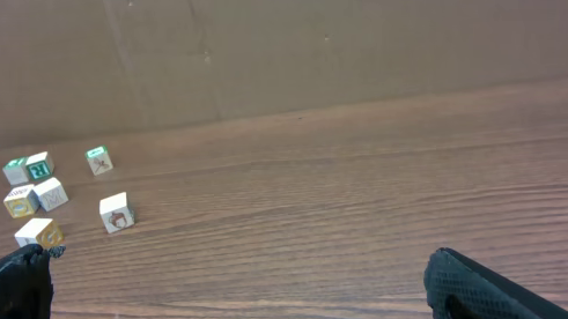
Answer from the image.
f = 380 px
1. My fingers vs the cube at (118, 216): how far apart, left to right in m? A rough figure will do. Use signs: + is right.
-0.15
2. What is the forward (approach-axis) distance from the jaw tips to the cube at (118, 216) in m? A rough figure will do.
0.27
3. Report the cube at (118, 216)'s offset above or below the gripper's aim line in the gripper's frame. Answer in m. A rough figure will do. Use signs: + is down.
0.19
